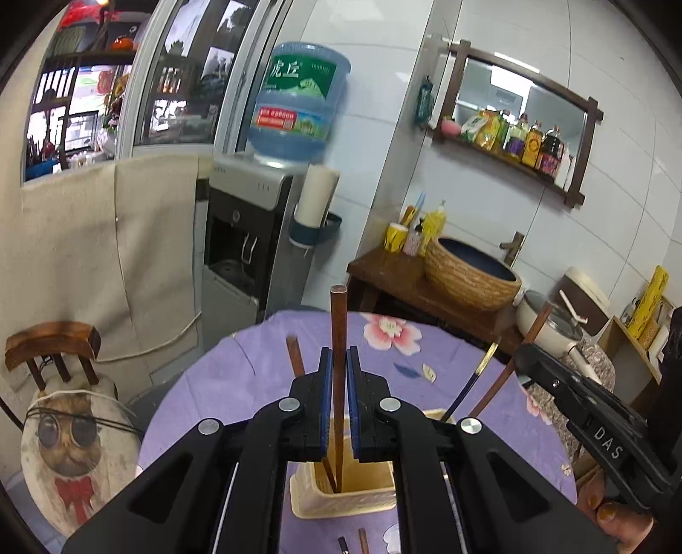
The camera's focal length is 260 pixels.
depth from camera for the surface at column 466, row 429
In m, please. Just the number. 0.060
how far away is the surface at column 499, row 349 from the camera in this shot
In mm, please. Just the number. 710
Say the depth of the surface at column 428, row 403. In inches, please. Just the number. 16.5
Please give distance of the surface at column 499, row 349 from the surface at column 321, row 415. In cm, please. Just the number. 83.5
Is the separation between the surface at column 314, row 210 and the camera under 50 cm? no
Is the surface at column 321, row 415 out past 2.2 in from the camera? yes
